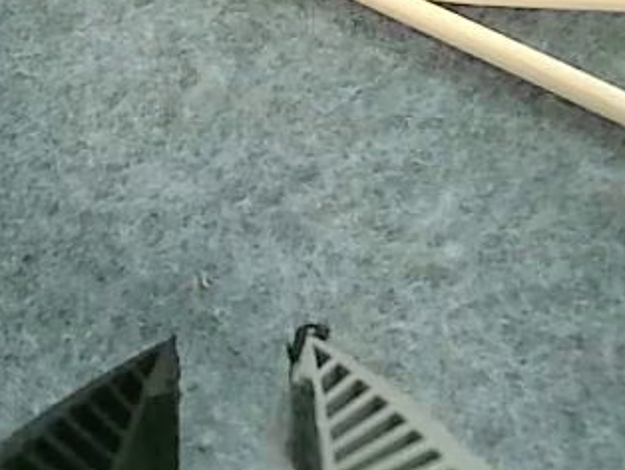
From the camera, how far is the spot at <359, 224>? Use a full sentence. The spot at <359, 224> lies at roughly 17.6 centimeters from the camera.
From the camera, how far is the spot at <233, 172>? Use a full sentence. The spot at <233, 172> lies at roughly 18.2 centimeters from the camera.
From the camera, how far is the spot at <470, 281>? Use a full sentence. The spot at <470, 281> lies at roughly 17.0 centimeters from the camera.
